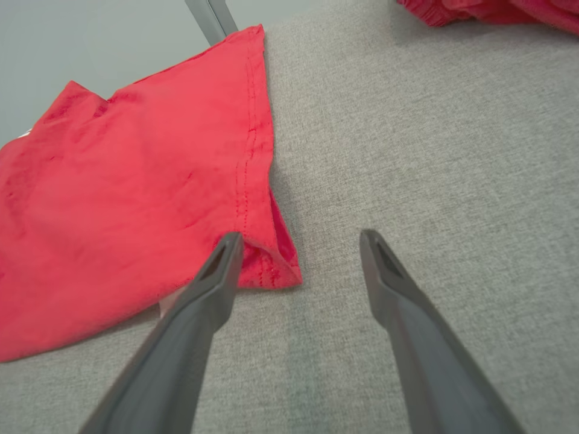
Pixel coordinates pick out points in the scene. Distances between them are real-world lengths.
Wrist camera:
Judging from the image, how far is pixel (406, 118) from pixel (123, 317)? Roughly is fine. 18 centimetres
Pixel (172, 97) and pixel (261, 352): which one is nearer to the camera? Pixel (261, 352)
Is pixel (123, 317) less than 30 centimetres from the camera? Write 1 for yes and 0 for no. 1
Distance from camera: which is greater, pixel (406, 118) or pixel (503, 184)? Pixel (406, 118)
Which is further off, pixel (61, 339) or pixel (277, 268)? Pixel (61, 339)
